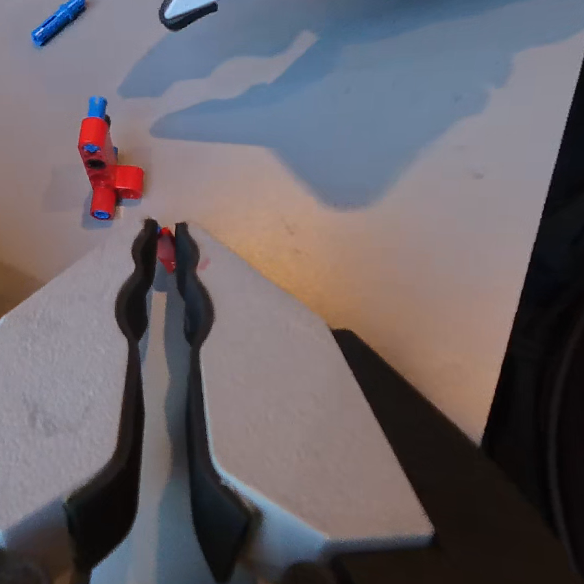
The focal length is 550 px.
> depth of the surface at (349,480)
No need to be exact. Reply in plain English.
The surface at (349,480) appears at a camera distance of 7 centimeters.
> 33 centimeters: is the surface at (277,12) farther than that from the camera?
no
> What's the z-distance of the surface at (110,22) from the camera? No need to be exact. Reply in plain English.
The distance between the lens and the surface at (110,22) is 19 centimeters.
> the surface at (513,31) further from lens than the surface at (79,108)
yes
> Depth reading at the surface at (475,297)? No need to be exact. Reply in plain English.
As far as I can tell, the surface at (475,297) is 18 centimeters from the camera.
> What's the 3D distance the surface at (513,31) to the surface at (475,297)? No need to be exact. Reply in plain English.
Straight-line distance, the surface at (513,31) to the surface at (475,297): 10 centimeters.
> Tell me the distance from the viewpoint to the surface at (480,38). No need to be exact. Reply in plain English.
The surface at (480,38) sits 21 centimeters from the camera.
